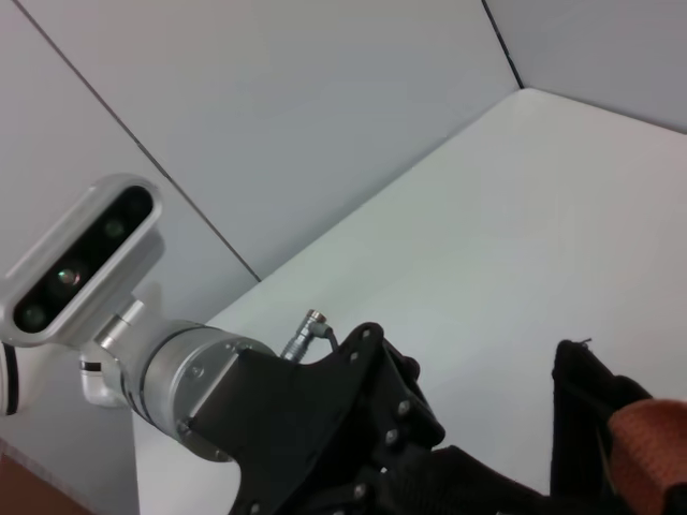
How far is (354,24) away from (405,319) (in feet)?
1.12

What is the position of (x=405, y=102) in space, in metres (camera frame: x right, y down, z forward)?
(0.065, -0.186, 0.774)

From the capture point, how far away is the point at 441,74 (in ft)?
2.53

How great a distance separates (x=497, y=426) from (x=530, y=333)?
83 mm

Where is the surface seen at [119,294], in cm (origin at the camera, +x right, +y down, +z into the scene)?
(-11.5, 1.8, 32.5)

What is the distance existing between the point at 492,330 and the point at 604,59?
11.55 inches

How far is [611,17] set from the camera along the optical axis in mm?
573

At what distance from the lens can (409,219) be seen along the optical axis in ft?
2.33

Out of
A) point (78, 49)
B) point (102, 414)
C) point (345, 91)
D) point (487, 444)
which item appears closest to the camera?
point (487, 444)

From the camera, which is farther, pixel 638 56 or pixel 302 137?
pixel 302 137

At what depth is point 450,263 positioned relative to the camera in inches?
24.19

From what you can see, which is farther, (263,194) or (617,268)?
(263,194)

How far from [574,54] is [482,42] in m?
0.14

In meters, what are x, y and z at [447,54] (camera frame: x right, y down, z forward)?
(0.112, -0.240, 0.763)

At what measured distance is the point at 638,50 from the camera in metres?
0.57

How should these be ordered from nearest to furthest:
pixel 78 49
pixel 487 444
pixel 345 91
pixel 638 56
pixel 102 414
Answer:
pixel 487 444, pixel 638 56, pixel 78 49, pixel 345 91, pixel 102 414

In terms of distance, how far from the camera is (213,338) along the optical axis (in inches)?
11.74

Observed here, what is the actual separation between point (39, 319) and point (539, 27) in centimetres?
58.5

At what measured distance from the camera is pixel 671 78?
0.55 m

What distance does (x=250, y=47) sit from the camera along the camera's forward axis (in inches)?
27.51

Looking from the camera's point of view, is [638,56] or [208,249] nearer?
[638,56]

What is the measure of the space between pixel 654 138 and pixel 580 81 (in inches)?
4.96

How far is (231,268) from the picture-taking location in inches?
31.72
